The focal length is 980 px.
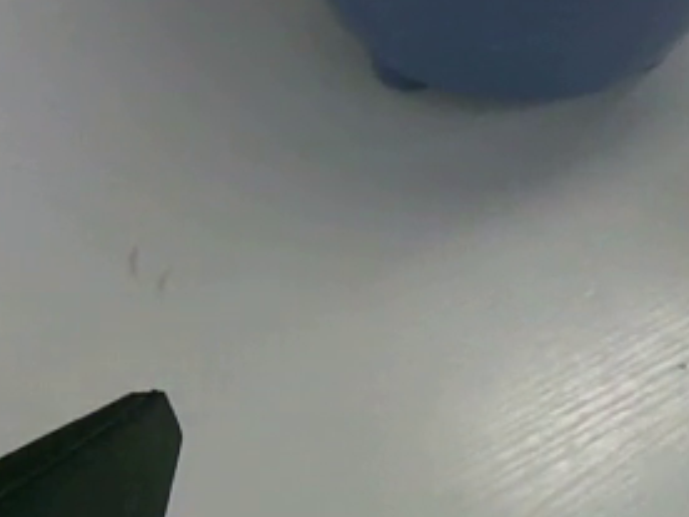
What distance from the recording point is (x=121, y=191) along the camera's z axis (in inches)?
18.27

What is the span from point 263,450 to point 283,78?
175mm

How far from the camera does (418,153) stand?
0.46 meters

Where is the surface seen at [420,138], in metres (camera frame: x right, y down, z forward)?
(0.037, -0.056, 0.462)

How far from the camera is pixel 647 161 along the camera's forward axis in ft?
1.48

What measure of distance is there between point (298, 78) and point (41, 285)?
149 mm

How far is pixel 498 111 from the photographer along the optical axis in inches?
18.25

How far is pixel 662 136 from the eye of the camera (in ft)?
1.49

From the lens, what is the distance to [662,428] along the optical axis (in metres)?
0.41

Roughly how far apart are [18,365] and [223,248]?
0.10m

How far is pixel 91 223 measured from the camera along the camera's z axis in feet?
1.51

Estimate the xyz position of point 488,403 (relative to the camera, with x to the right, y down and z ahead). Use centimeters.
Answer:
(6.3, 6.4, 42.4)

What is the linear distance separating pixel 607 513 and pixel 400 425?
97 mm

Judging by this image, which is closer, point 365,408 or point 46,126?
point 365,408

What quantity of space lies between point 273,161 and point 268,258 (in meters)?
0.05

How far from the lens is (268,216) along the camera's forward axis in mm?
456

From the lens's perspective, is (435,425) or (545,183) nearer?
(435,425)

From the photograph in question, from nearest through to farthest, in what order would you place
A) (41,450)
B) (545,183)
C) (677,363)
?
(41,450), (677,363), (545,183)

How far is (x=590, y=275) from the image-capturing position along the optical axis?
43.7cm

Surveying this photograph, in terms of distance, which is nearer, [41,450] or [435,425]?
[41,450]

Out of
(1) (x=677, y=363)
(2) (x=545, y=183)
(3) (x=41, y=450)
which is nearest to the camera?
(3) (x=41, y=450)

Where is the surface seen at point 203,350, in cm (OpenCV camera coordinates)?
(-6.0, 4.1, 44.0)

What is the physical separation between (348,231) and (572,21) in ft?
0.49
